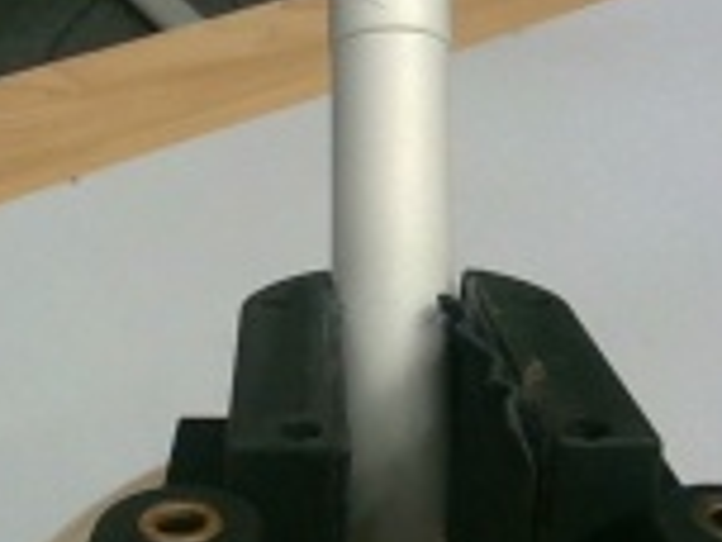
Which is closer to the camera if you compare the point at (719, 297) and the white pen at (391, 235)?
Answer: white pen at (391, 235)
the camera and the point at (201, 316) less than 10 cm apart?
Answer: No.
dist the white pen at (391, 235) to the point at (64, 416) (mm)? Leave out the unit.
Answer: 168
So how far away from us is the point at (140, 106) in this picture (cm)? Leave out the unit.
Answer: 39.1
